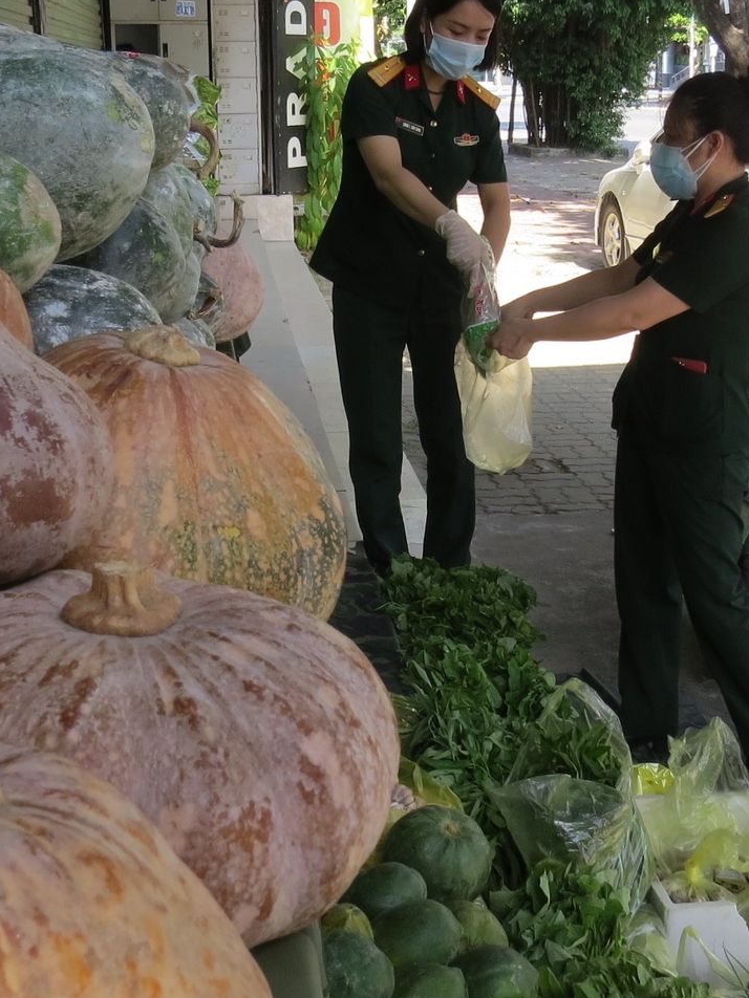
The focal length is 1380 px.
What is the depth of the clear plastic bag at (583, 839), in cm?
256.1
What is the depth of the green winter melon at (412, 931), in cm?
185.8
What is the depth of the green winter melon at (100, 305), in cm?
278.7
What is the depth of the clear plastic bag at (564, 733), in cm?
282.2
